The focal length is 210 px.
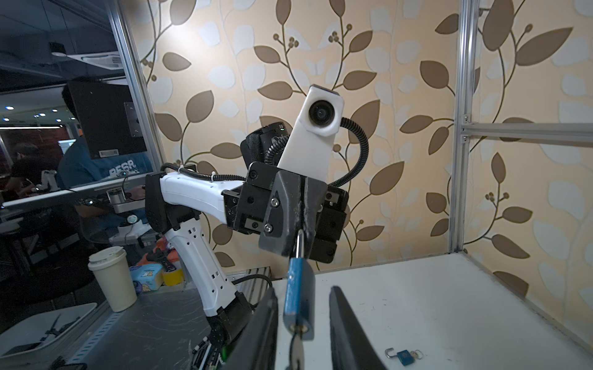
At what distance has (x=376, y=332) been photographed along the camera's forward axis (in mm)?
520

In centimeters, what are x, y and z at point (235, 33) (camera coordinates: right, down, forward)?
(-20.9, -41.6, 63.0)

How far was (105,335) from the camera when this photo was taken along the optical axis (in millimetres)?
606

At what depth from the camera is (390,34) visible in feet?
2.136

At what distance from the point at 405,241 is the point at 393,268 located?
0.143 meters

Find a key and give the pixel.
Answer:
[296, 347]

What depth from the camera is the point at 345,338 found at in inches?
2.50

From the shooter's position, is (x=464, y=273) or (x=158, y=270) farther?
(x=158, y=270)

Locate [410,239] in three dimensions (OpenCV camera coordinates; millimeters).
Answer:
(417, 222, 819)

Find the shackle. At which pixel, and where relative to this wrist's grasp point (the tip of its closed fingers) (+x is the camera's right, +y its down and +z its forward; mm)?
(300, 244), offset (-1, -17, 19)

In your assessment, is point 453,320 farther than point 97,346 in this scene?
No

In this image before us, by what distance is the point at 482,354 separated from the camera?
445mm

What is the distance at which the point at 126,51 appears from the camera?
614 millimetres

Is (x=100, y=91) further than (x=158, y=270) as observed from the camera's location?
No

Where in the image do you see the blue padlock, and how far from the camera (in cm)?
(298, 294), 8.9 cm

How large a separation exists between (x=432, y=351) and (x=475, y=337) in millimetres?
111

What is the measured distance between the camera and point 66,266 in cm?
119.8

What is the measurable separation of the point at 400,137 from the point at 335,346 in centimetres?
76.3

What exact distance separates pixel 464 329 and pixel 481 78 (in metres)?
0.668

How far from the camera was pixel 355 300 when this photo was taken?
618 millimetres
